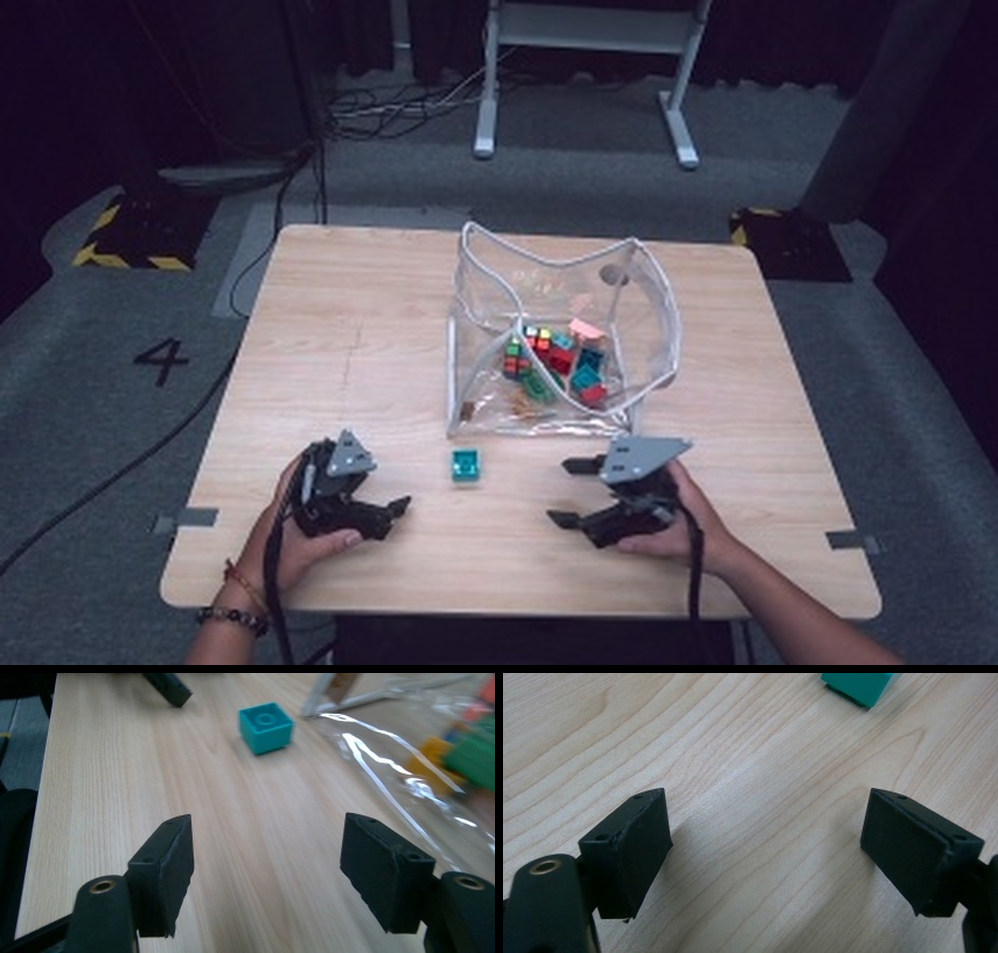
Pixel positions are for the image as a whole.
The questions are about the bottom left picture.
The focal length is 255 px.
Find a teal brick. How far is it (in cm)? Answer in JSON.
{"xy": [266, 728], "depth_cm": 18.5}
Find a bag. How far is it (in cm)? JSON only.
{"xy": [410, 771], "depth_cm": 18.5}
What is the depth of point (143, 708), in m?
0.231
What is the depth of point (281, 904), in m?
0.131
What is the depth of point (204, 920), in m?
0.127
